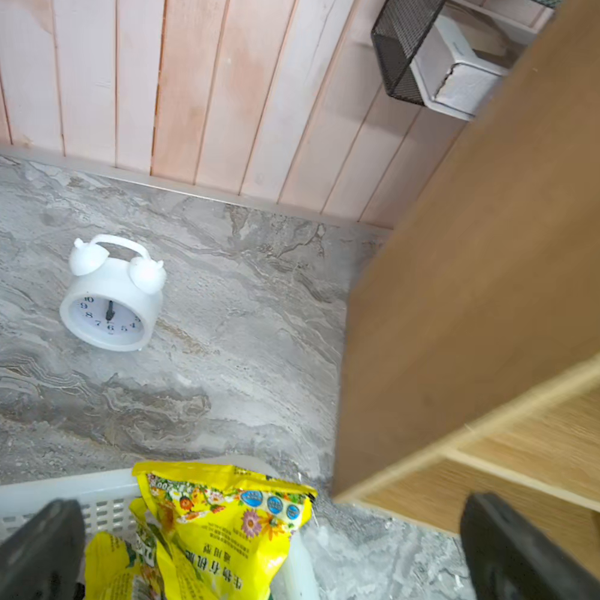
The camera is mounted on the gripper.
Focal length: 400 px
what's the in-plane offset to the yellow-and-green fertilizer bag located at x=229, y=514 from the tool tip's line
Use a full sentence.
In the wrist camera view, aligning the jaws with the yellow-and-green fertilizer bag located at x=229, y=514 takes a move of 29 mm to the left and 156 mm down.

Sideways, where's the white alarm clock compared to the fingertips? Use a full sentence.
The lateral shift required before the jaws line up with the white alarm clock is 149 mm to the left.

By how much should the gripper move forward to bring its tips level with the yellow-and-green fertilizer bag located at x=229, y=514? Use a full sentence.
The forward distance from the fingertips along the tool axis to the yellow-and-green fertilizer bag located at x=229, y=514 is 106 mm.

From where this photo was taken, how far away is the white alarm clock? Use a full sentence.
Seen from the camera, the white alarm clock lies at a depth of 373 mm.

